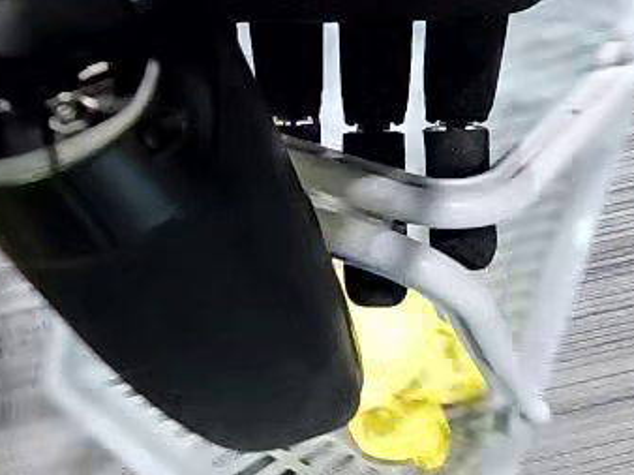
Camera-to-spot at [182, 183] range?
Roughly 6.0 cm.
Q: distance between the spot at [242, 62] and the spot at [182, 183]?
Roughly 1.5 cm.
Which is closer to the camera if you compare the spot at [242, 62] and the spot at [618, 421]?
The spot at [242, 62].
Is the spot at [486, 196] or is the spot at [291, 474] the farther one from the camera?
The spot at [291, 474].
